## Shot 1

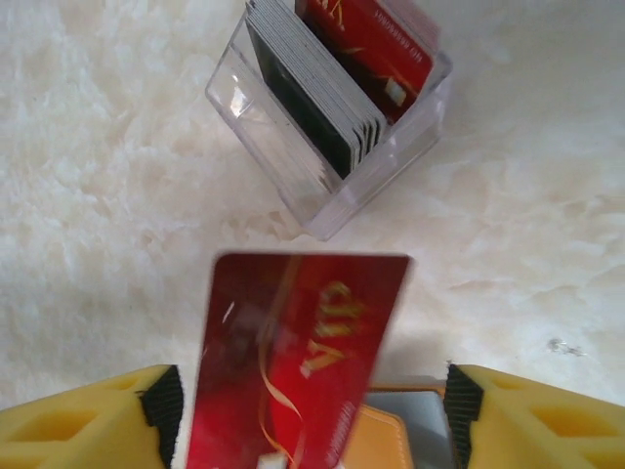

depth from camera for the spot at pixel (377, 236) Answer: 22.8cm
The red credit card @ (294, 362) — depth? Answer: 10.6cm
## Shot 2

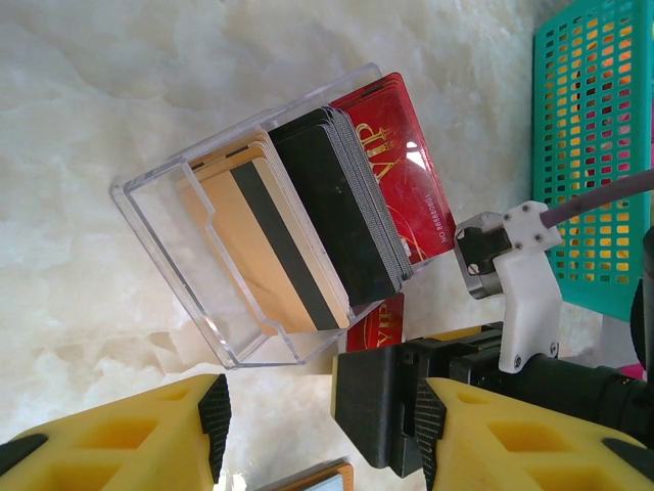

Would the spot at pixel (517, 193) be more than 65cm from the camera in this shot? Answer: no
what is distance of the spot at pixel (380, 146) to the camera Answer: 18.9cm
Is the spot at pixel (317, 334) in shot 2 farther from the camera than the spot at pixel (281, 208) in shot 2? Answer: yes
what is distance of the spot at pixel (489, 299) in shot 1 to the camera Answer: 20.2cm
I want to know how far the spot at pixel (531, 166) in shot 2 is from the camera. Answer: 42.2cm
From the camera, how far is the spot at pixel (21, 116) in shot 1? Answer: 40.2cm
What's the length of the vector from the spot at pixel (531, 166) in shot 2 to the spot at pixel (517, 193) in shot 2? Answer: 4.4cm
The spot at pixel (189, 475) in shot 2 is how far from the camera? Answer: 7.0cm
